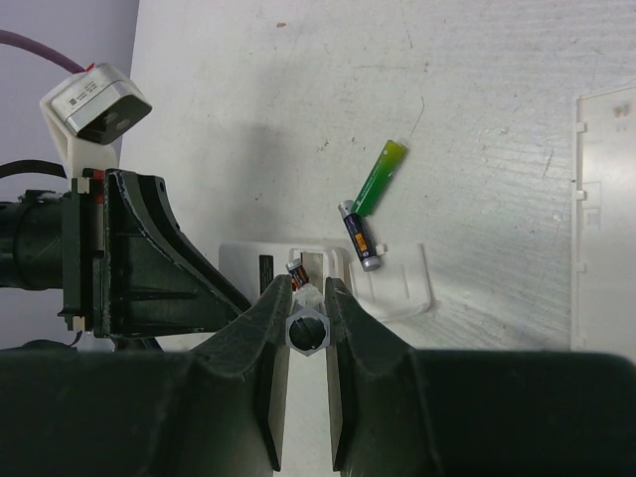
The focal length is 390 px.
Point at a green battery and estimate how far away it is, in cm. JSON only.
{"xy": [394, 151], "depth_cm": 19.9}
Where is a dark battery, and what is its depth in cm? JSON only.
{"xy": [359, 233], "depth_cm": 21.3}
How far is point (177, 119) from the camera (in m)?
0.439
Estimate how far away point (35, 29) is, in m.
0.547
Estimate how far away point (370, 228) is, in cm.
21.9
